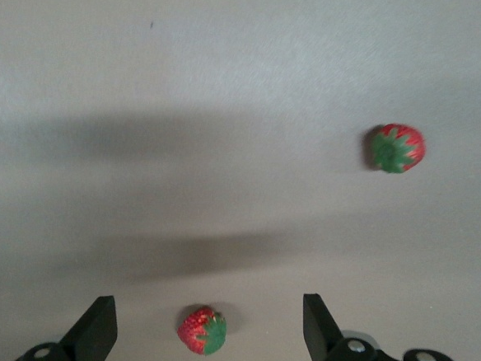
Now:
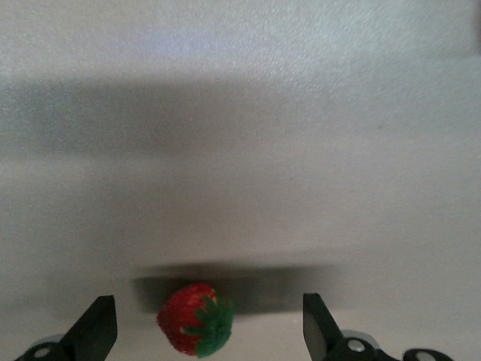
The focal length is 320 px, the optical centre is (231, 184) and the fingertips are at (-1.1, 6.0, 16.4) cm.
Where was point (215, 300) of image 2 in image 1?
[216, 319]
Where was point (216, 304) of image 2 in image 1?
[216, 322]
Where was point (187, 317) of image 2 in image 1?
[197, 330]
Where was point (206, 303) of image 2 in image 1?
[210, 321]
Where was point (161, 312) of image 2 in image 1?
[182, 328]
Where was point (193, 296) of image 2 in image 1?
[201, 317]
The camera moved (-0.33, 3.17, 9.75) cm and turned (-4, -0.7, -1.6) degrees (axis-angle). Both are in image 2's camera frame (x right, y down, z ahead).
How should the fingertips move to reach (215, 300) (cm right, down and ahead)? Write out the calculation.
Match in image 1: (216, 319)
Lens distortion: small
With the camera's turn undone = (216, 319) rotated by (4, 0.7, 1.6) degrees = (217, 293)
Disparity in y = 293 - 300 = -7 px, too small to triangulate
Depth ≈ 14.7 cm
Right of the camera = (x - centre x) · depth / focal length = (215 - 231) · 14.7 / 320 = -0.7 cm
Down from the camera = (y - centre y) · depth / focal length = (300 - 184) · 14.7 / 320 = 5.3 cm
From the fingertips = (right, down, depth) - fingertips = (-0.7, 5.3, 14.7) - (-1.1, 6.0, 16.4) = (0.4, -0.7, -1.7) cm
Is that point where the fingertips would close? yes
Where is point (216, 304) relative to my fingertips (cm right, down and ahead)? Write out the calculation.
Match in image 1: (216, 322)
Lens distortion: small
With the camera's turn undone = (216, 322) rotated by (4, 0.7, 1.6) degrees = (217, 296)
Disparity in y = 296 - 304 = -8 px, too small to triangulate
Depth ≈ 14.6 cm
Right of the camera = (x - centre x) · depth / focal length = (216 - 231) · 14.6 / 320 = -0.7 cm
Down from the camera = (y - centre y) · depth / focal length = (304 - 184) · 14.6 / 320 = 5.5 cm
From the fingertips = (right, down, depth) - fingertips = (-0.7, 5.5, 14.6) - (-1.1, 6.0, 16.4) = (0.4, -0.5, -1.8) cm
Is that point where the fingertips would close? yes
